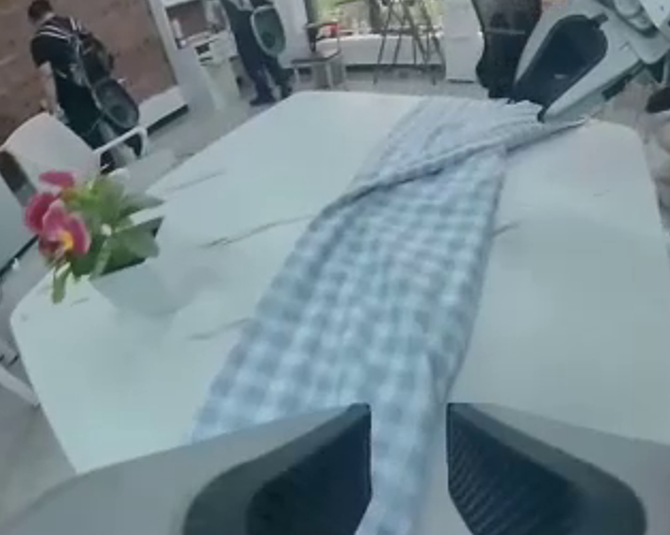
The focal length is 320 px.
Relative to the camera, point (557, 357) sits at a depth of 7 in.
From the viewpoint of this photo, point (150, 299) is 11 in away.
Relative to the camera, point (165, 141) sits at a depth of 124 in.
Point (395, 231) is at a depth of 11 in.
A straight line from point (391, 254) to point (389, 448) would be 6 in long.
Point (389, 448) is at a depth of 7 in.
